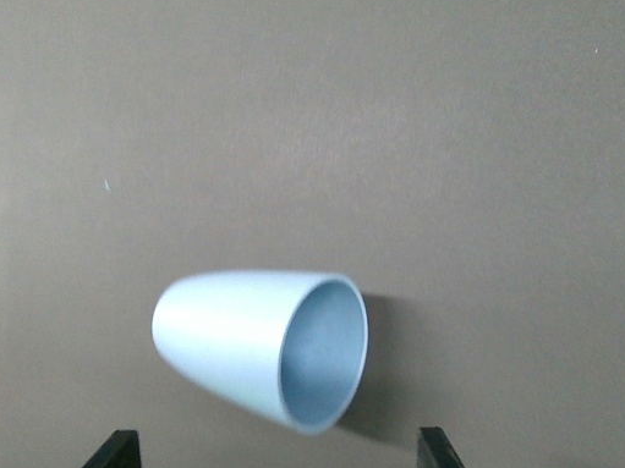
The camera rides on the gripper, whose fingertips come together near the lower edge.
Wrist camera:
Gripper-view vertical move to the cup	up
side offset from the fingertips to the cup (millimeters; positive means right)	-6
remaining stroke from the fingertips to the cup (millimeters)	44
